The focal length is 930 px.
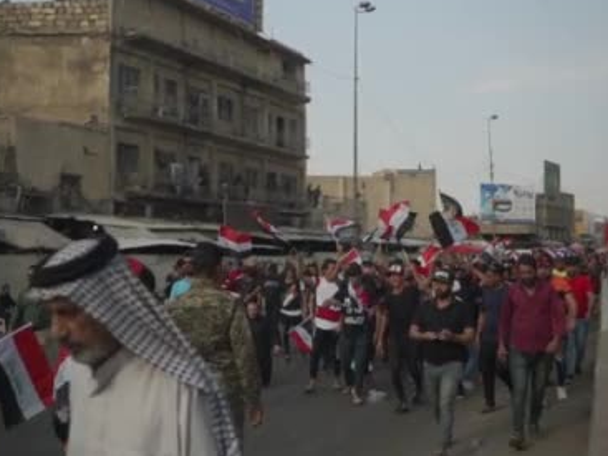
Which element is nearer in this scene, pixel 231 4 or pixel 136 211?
pixel 136 211

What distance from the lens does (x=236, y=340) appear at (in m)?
5.03

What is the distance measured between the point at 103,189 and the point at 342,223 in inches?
740

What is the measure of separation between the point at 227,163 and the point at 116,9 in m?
10.9

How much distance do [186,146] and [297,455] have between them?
3685cm

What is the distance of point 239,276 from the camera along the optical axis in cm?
1422

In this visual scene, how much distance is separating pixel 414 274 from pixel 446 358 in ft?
15.6

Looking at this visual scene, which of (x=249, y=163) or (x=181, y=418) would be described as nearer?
(x=181, y=418)

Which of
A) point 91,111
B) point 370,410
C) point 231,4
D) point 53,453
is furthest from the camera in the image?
point 231,4

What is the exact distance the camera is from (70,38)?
39.9 m

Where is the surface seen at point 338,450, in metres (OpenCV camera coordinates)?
(0.33, 2.10, 8.79)

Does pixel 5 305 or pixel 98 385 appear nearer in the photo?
pixel 98 385

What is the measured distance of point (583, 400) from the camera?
11.2 m

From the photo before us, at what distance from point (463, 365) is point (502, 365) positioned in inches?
108

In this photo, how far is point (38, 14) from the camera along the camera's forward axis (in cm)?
4015

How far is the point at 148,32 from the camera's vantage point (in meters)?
41.7

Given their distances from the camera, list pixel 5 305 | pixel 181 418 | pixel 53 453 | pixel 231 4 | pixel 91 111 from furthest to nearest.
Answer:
pixel 231 4
pixel 91 111
pixel 5 305
pixel 53 453
pixel 181 418

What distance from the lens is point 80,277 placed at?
2699 mm

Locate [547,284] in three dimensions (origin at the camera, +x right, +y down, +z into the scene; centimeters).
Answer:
(235, 54, 895)

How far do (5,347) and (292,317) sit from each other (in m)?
10.8

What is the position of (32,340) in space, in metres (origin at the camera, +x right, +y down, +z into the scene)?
(-1.31, 0.54, 4.53)

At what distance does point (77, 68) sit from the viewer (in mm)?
39729

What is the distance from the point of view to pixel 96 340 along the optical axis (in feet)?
8.93
